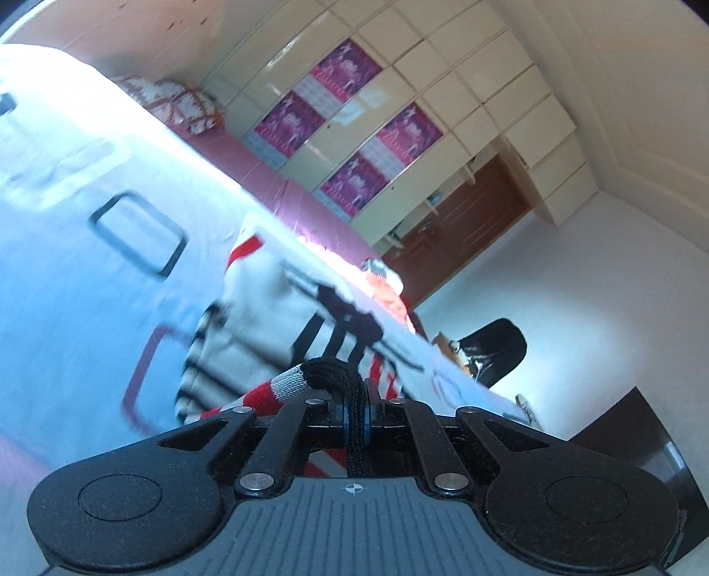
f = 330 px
the spot at pixel column 583, row 251 camera distance (m) = 2.7
farther from camera (the spot at pixel column 604, row 359 vs the spot at pixel column 126, row 313) = spot at pixel column 604, row 359
front-most of the spot at pixel column 138, row 418, the spot at pixel column 313, row 188 = spot at pixel column 138, row 418
estimated depth of the spot at pixel column 487, row 376 (m) = 2.8
distance the spot at pixel column 523, row 49 to the spot at pixel column 487, row 376 (m) = 3.0
distance between the spot at pixel column 138, row 418 and the spot at pixel column 583, row 251 (m) = 3.6
Euclidean distance the spot at pixel column 313, row 188 to the spot at pixel column 604, row 359 (m) = 2.8
